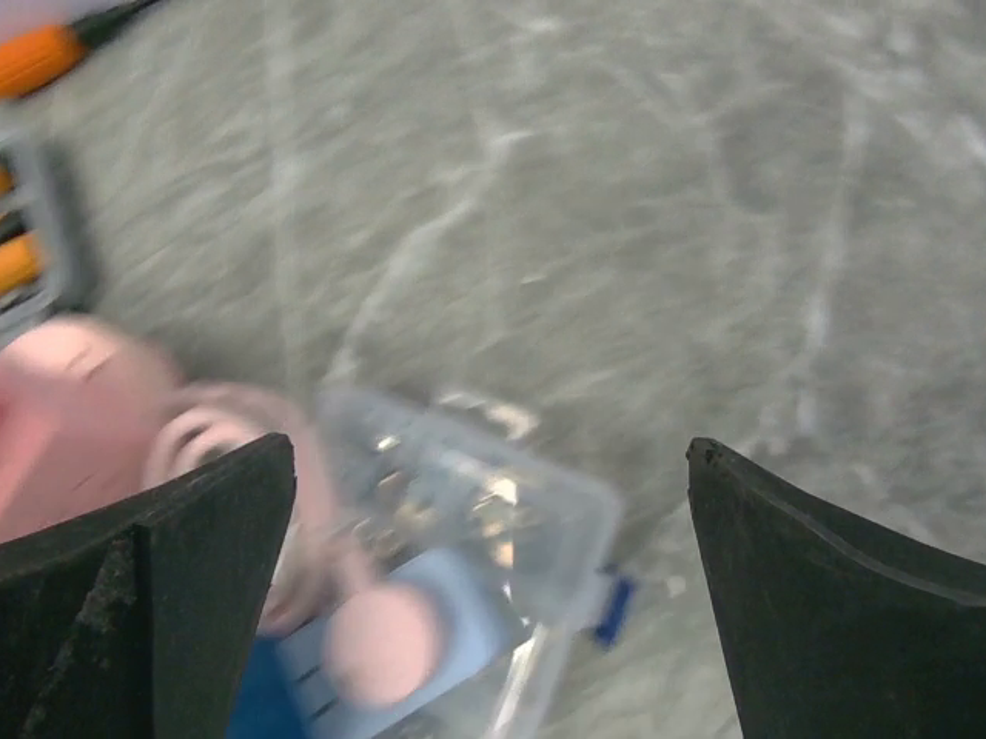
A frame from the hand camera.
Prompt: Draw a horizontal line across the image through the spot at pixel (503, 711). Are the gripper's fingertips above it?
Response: Yes.

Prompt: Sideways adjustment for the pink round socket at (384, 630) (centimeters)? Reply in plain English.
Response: The horizontal offset in the image from the tool tip to the pink round socket at (384, 630) is 3.6 cm left.

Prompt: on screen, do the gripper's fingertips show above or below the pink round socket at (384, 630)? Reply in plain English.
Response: In the shot, the gripper's fingertips are above the pink round socket at (384, 630).

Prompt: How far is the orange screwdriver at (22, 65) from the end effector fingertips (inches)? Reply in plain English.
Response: Measured at the fingertips, my distance to the orange screwdriver at (22, 65) is 16.9 in.

